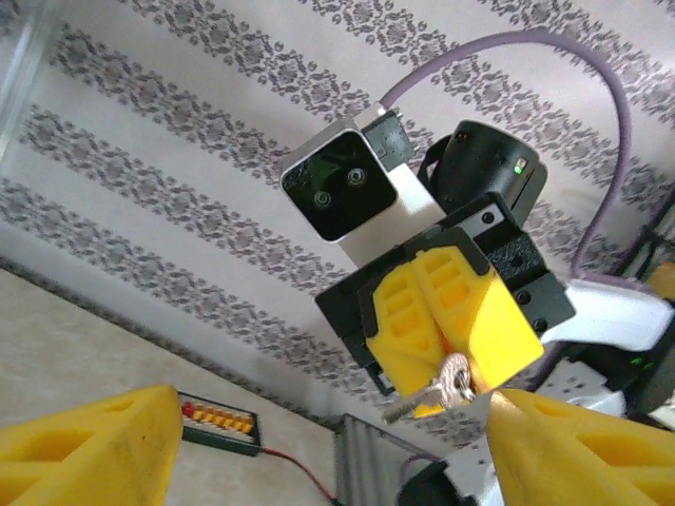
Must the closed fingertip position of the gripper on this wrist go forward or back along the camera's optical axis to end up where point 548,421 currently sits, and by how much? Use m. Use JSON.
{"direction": "back", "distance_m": 0.020}

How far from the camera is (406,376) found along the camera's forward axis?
13.6 centimetres

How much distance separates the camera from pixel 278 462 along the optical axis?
560 millimetres

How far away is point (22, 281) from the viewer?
2.063ft

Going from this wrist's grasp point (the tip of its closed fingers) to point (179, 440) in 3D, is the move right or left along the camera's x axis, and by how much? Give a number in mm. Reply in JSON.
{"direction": "left", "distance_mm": 35}

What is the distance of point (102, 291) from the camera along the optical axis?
0.718 meters

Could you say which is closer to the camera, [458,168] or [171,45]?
[458,168]

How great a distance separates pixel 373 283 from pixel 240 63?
1.913 ft

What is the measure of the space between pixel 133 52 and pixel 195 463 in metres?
0.602

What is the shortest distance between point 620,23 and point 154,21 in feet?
2.387

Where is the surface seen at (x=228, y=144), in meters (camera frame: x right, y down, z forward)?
(-0.165, -0.180, 0.670)

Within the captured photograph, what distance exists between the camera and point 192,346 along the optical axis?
0.738 meters

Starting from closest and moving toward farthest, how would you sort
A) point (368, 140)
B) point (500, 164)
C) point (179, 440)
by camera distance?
1. point (179, 440)
2. point (368, 140)
3. point (500, 164)

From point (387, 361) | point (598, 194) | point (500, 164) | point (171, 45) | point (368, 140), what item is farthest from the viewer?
point (598, 194)

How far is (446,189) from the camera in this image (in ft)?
0.854

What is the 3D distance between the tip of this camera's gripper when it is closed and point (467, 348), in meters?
0.049

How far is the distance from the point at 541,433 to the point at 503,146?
21.0 centimetres

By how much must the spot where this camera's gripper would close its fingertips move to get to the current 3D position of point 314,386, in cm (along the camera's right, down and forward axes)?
(-2.9, 20.2, 66.0)

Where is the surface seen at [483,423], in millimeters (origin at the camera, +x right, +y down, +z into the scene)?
(284, 310, 766)

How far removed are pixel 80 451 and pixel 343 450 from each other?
2.177 feet

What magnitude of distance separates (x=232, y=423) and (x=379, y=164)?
477 mm

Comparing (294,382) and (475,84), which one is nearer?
(475,84)

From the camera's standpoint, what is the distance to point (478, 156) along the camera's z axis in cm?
25.1

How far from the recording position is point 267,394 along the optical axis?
0.756 m

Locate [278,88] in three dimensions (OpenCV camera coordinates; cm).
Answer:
(-8.1, -26.6, 65.3)

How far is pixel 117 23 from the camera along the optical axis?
63.1 centimetres

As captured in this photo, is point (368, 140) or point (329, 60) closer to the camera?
point (368, 140)
